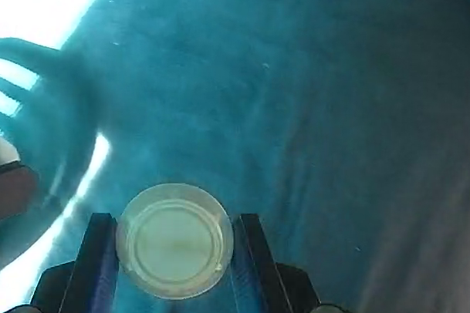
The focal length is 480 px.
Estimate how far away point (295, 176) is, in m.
0.40
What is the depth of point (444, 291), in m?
0.31
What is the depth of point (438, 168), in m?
0.37
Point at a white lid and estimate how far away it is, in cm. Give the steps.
Pixel: (174, 236)
Endpoints: (174, 183), (174, 299)
Size in pixels = 299 - 183 = 116 px
Real size ≈ 2.9 cm
Distance = focal length * real size / size in pixels = 480 * 2.9 / 116 = 12.0 cm
